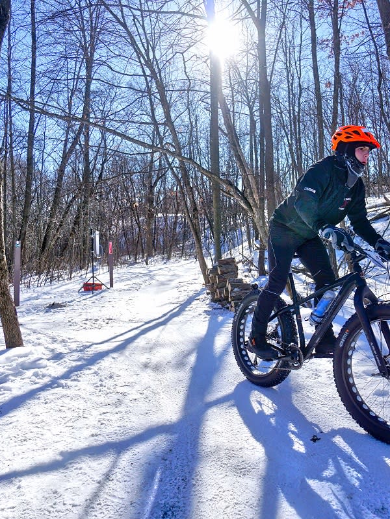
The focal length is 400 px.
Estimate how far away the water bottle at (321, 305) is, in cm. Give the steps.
Endpoints: (332, 290), (312, 324)
True size ~ 28.4 cm
Apparent size = sqrt((332 - 312)**2 + (324 - 290)**2) = 39 px
Depth = focal length * true size / apparent size = 400 * 28.4 / 39 = 291.3 cm
